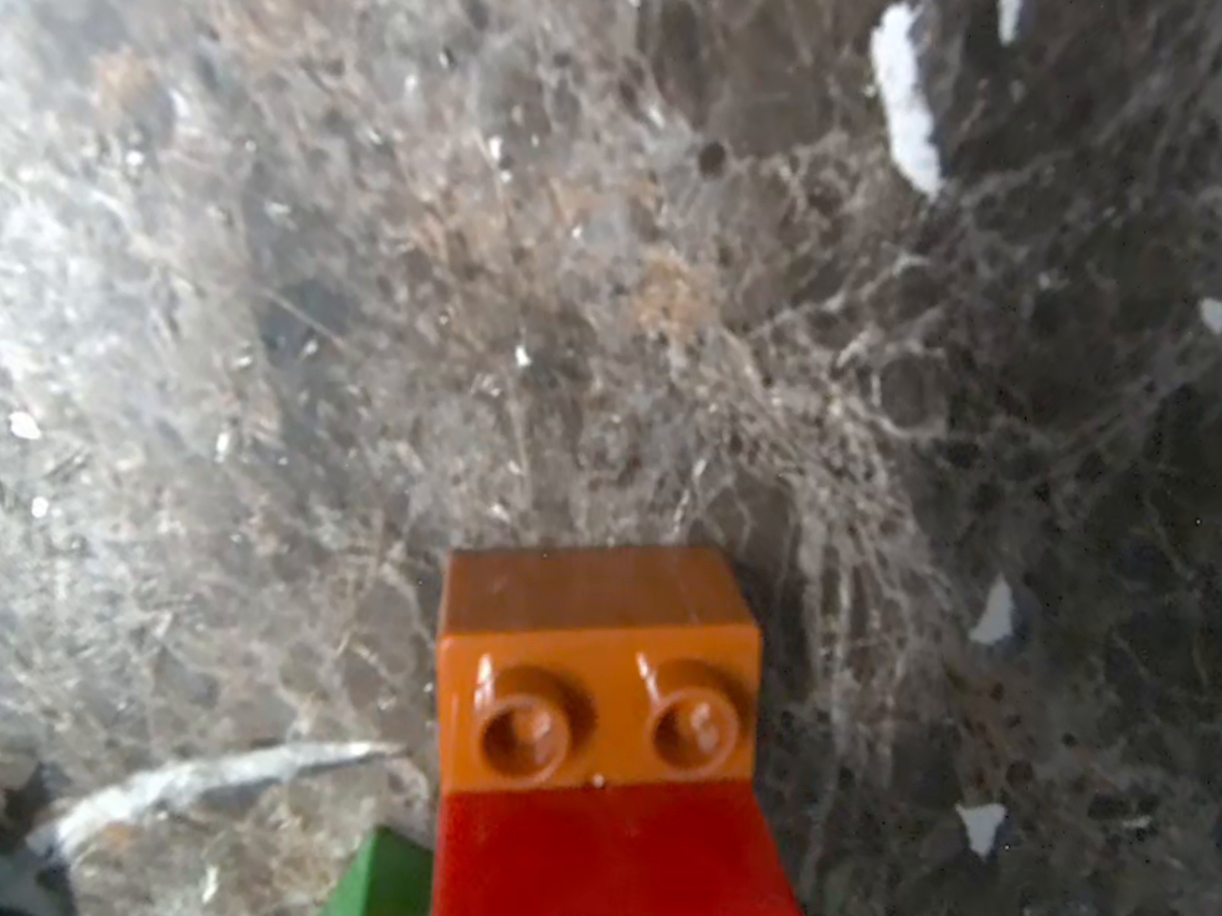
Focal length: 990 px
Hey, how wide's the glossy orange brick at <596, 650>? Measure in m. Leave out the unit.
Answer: 0.032
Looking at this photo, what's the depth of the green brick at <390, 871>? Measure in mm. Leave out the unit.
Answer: 116
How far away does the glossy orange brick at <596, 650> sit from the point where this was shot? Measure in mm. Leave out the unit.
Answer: 96
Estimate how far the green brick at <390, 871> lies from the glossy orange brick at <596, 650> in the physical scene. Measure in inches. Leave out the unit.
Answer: 1.7
